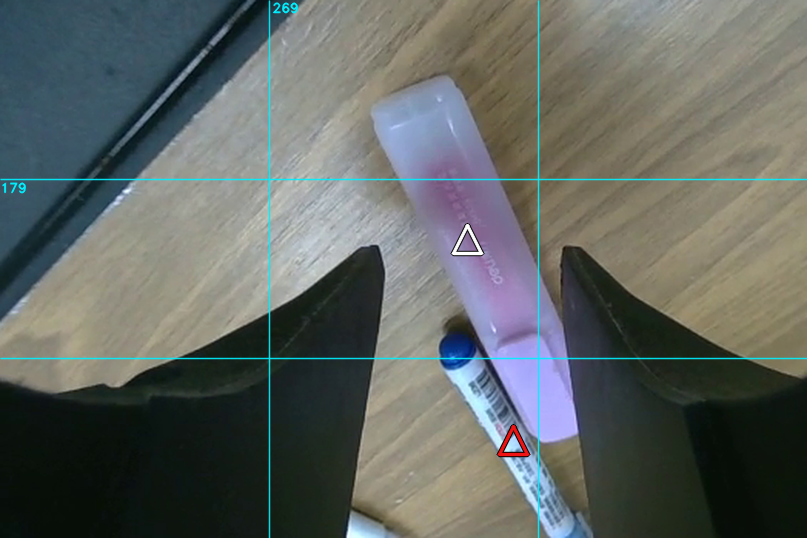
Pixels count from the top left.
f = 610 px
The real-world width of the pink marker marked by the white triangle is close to 0.022 meters.
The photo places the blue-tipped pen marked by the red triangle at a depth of 0.193 meters.
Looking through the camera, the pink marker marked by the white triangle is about 0.155 meters away.
